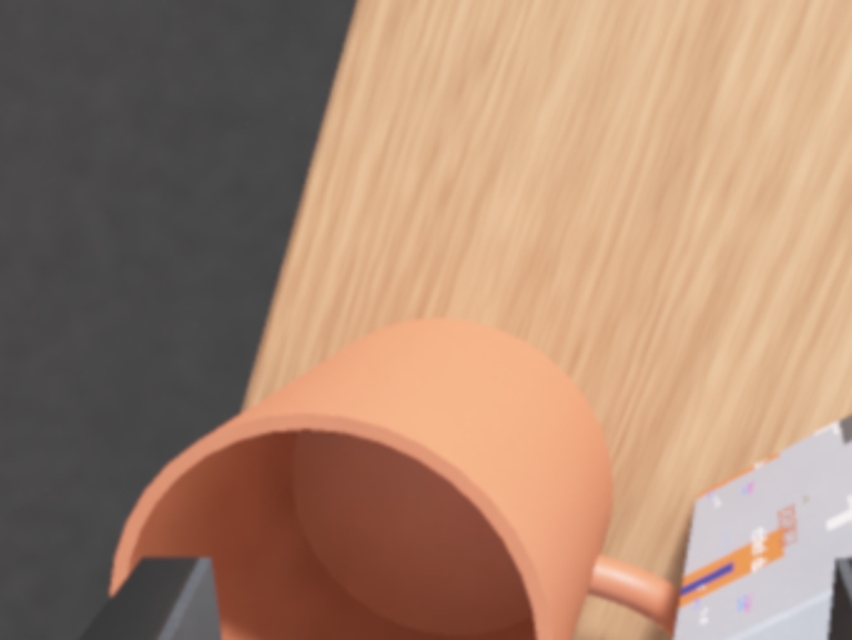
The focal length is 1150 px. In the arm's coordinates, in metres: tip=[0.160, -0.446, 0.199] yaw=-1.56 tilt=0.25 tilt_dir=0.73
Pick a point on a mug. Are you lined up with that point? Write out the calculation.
Mug: pixel (399, 583)
Spot straight below the gripper: (633, 363)
Error right in the picture ~ -0.063 m
Error up in the picture ~ -0.062 m
Picture right, in the arm's axes = (cos(yaw), sin(yaw)) = (cos(-1.56), sin(-1.56)) = (0.011, -1.000)
Picture up, in the arm's axes = (-sin(yaw), cos(yaw)) = (1.000, 0.011)
Move = error right * picture right + error up * picture up = -0.063 * (0.011, -1.000) + (-0.062) * (1.000, 0.011) = (-0.063, 0.062) m
Target = tip + move = (0.160, -0.446) + (-0.063, 0.062) = (0.097, -0.384) m
Length of the move = sqrt((-0.063)**2 + 0.062**2) = 0.088 m
Lined up (within 0.02 m)? 0.088 >= 0.02, so no
